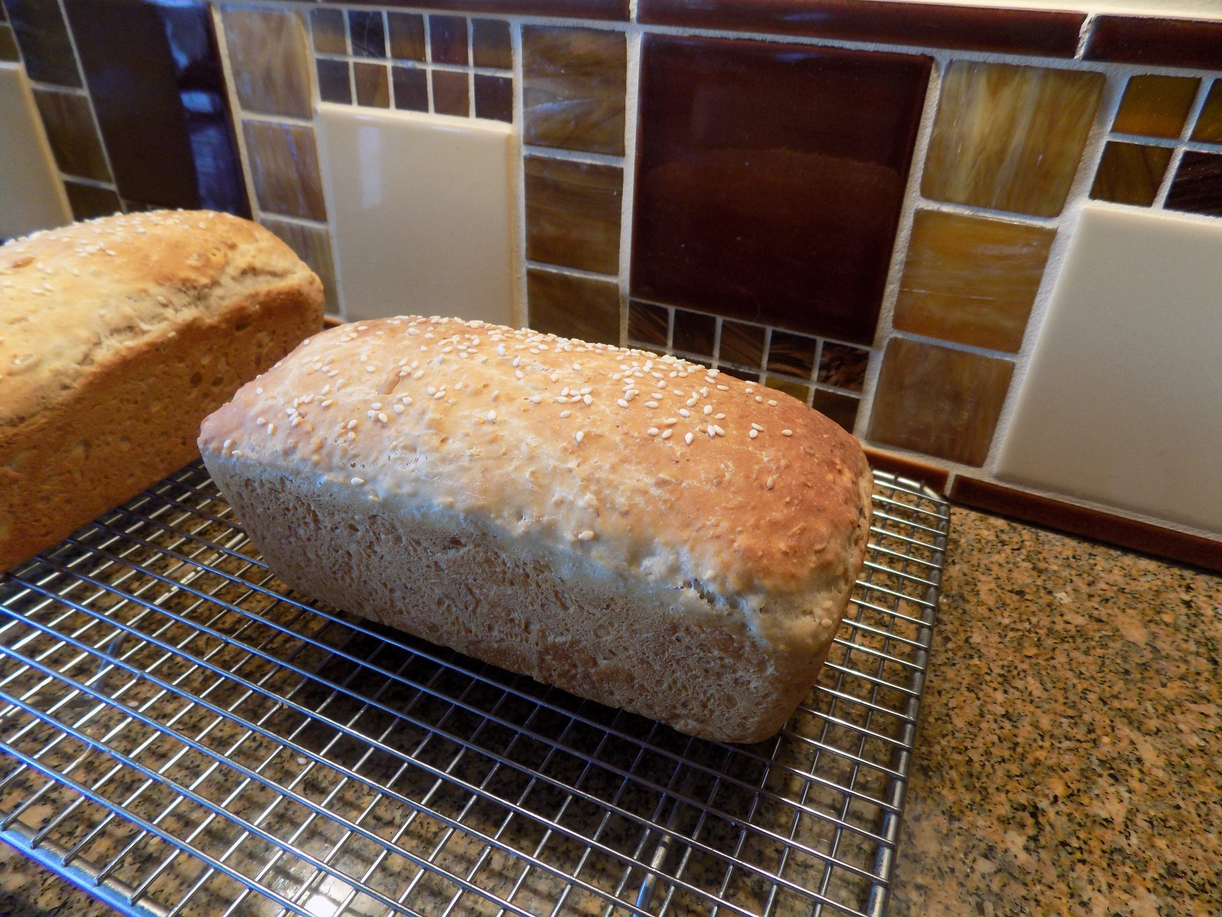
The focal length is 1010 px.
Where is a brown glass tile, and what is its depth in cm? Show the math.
Pixel: (771, 179)
Endpoints: (756, 321), (786, 47)
Apparent size = √((786 − 756)² + (321 − 47)²) = 276 px
True size ≈ 9.9 cm
Depth = focal length × true size ÷ apparent size = 1010 × 9.9 ÷ 276 = 36.2 cm
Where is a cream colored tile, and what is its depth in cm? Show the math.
Pixel: (419, 214)
Endpoints: (346, 107), (483, 319)
Apparent size = √((483 − 346)² + (319 − 107)²) = 252 px
True size ≈ 11.0 cm
Depth = focal length × true size ÷ apparent size = 1010 × 11.0 ÷ 252 = 44.1 cm
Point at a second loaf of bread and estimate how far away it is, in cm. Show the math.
Pixel: (556, 509)
Endpoints: (209, 421), (849, 587)
Apparent size = √((849 − 209)² + (587 − 421)²) = 661 px
True size ≈ 19.2 cm
Depth = focal length × true size ÷ apparent size = 1010 × 19.2 ÷ 661 = 29.3 cm
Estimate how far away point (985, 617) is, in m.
0.347
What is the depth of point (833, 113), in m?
0.345
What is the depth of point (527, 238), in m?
0.427
